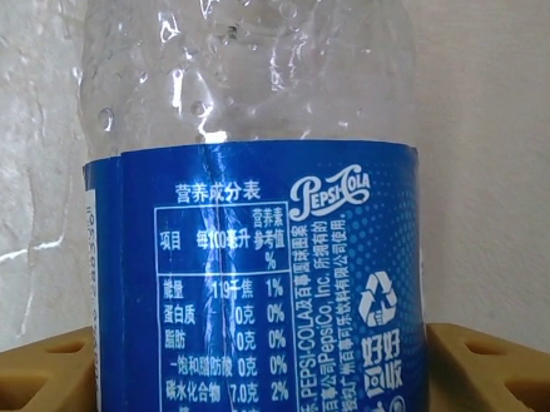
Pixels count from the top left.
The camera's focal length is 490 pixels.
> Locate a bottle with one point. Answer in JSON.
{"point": [257, 120]}
